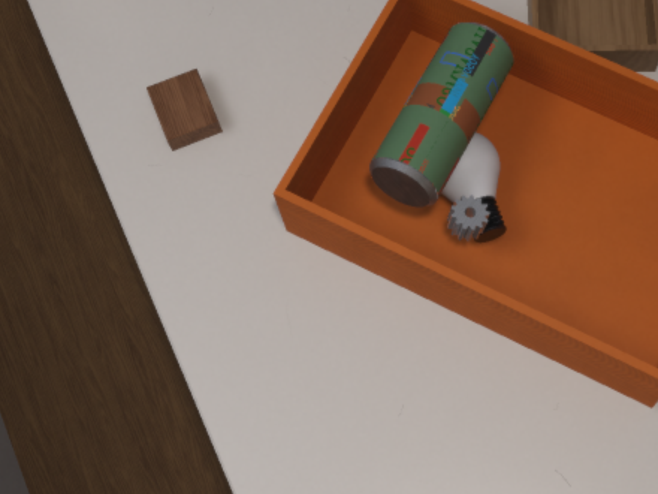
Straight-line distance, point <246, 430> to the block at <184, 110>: 25.0cm.
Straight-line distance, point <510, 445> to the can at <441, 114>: 23.8cm.
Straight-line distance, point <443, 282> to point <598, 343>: 11.5cm.
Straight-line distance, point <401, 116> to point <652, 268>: 22.1cm.
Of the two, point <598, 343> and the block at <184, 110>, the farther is the block at <184, 110>.
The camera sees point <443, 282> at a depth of 80.9cm.
